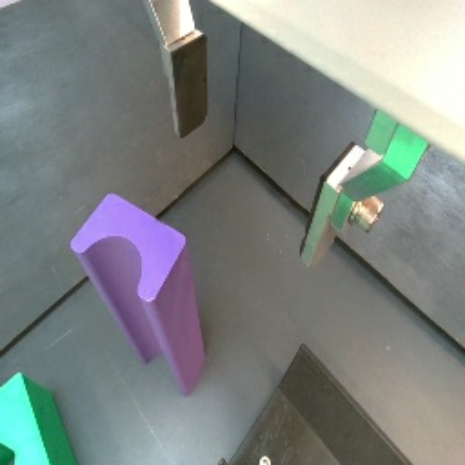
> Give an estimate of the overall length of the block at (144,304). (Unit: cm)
14.9 cm
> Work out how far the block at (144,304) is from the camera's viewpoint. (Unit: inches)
5.9 in
